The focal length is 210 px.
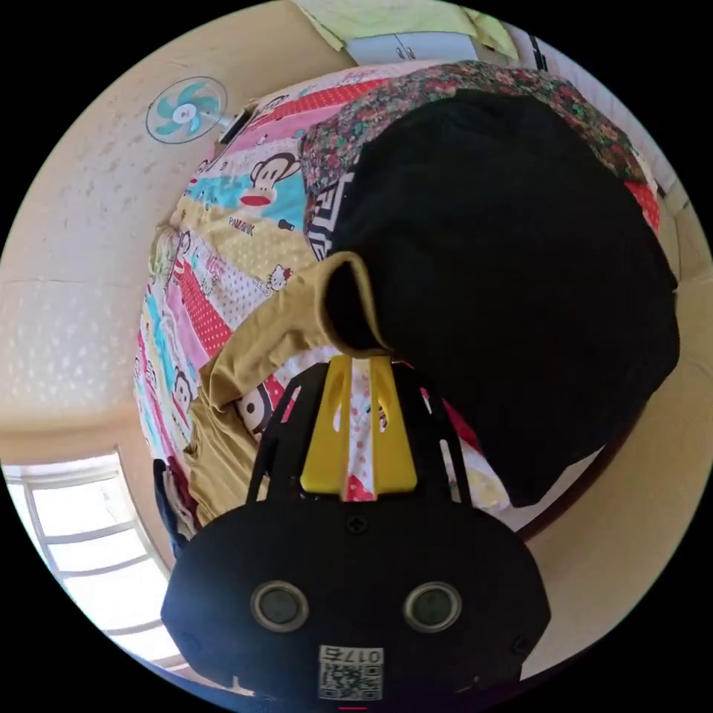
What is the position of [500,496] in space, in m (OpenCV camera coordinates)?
(0.210, 0.191, 0.222)

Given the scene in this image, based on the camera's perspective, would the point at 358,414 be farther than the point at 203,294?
No

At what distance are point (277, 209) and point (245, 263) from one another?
150 millimetres

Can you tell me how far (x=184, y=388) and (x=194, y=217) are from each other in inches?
30.23

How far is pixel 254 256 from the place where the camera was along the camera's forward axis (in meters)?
0.41

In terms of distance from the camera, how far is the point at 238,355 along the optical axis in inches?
15.52

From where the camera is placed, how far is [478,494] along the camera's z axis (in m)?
0.24

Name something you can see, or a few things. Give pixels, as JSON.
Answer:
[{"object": "black garment", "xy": [512, 297]}]

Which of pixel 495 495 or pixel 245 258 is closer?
pixel 495 495

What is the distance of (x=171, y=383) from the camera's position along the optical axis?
2.417 feet

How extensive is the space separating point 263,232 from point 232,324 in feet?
0.77

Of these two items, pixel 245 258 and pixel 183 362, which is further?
pixel 183 362

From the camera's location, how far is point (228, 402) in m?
0.45

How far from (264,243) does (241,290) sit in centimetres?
12.6

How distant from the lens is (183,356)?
64.7cm

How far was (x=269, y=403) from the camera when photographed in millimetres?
415

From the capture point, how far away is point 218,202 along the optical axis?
53.8 centimetres

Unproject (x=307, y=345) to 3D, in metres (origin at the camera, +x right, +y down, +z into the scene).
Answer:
(-0.085, -0.033, 0.351)
